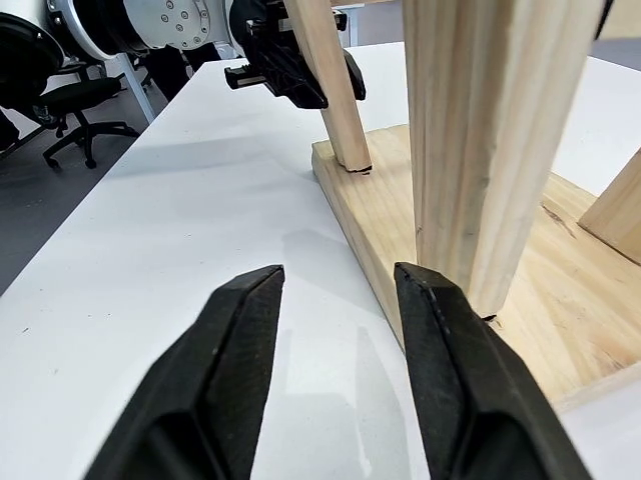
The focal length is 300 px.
closer: pixel [245, 455] or pixel [340, 185]: pixel [245, 455]
pixel [378, 147] distance from pixel [245, 455]: 236 mm
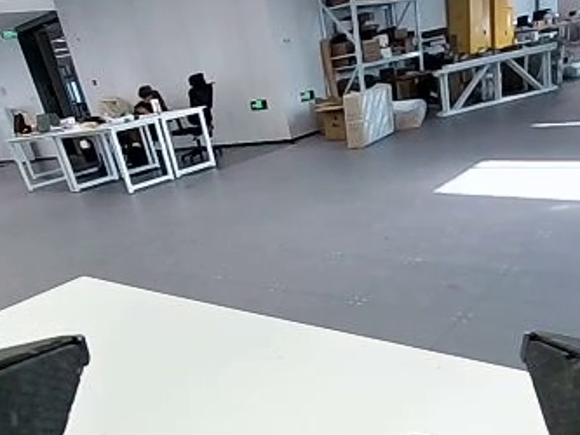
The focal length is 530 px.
closer: pixel [70, 317] or pixel [406, 378]: pixel [406, 378]
pixel [164, 418] distance from pixel [169, 423]: 12 mm
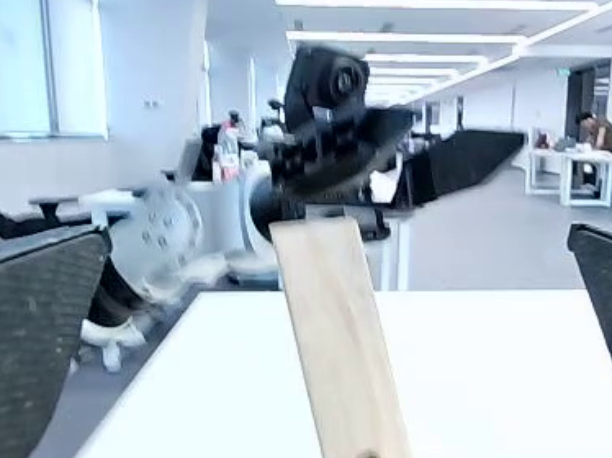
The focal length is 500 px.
closer: pixel [27, 449] or pixel [297, 305]: pixel [27, 449]
pixel [290, 244] distance from pixel [323, 205]: 51 mm
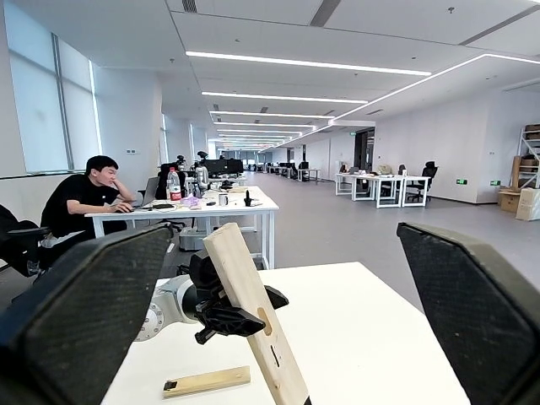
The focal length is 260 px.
closer: pixel [204, 391] or pixel [437, 329]: pixel [437, 329]
pixel [250, 259] distance from pixel [242, 258]: 12 mm
